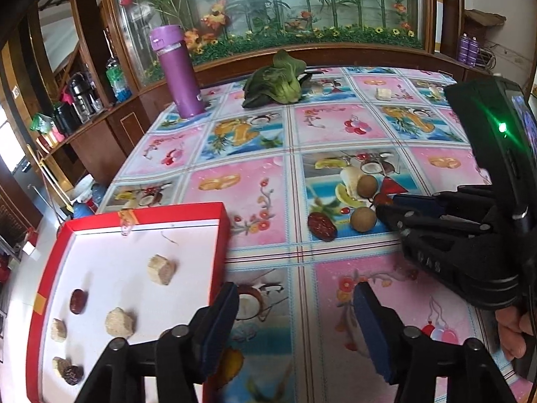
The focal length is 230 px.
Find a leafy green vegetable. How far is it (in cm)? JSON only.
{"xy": [277, 82], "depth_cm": 33.8}
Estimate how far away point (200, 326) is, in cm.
7.7
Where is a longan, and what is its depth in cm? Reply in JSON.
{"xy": [363, 219], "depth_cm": 18.4}
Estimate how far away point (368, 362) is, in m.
0.133
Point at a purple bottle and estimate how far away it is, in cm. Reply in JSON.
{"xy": [180, 72], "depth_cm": 33.7}
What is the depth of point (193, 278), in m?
0.182
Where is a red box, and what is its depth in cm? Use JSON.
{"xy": [219, 252], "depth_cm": 17.7}
